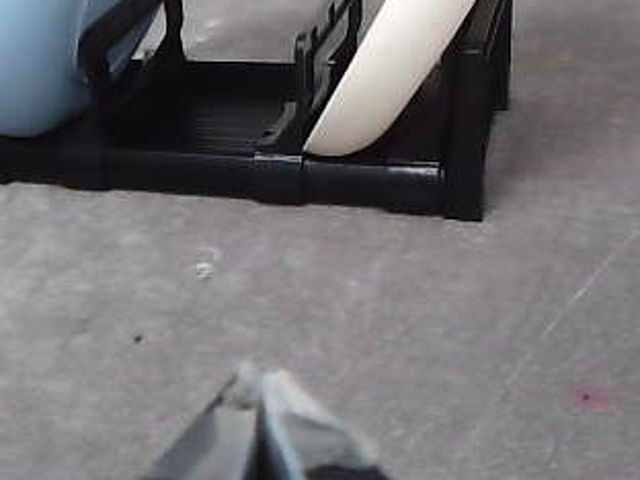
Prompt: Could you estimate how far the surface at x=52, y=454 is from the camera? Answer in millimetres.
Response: 303

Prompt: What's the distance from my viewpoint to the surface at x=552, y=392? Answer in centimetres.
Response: 31.1

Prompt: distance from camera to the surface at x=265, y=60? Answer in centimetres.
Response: 56.4

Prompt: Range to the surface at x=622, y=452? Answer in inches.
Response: 11.3

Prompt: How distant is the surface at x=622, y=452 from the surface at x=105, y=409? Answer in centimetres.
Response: 16.8

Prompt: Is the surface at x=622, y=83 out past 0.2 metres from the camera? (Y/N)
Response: Y

